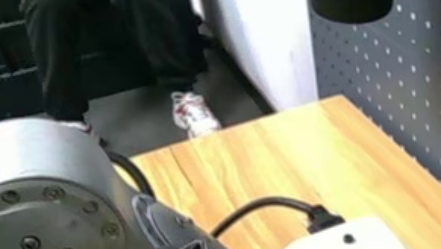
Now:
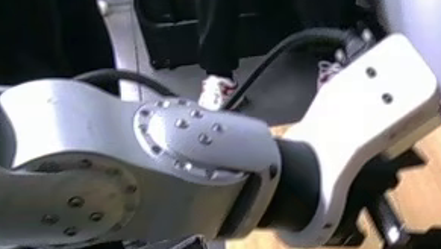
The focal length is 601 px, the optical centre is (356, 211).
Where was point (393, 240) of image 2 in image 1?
moved
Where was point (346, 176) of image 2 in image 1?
moved
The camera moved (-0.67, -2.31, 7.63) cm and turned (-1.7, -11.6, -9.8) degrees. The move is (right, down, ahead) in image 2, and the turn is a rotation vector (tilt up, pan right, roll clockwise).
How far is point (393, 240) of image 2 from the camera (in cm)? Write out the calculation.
Same point in image 1: it moved, so can't triangulate
Depth ≈ 33.2 cm
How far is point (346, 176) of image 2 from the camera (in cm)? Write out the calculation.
Same point in image 1: it moved, so can't triangulate
Depth ≈ 29.7 cm
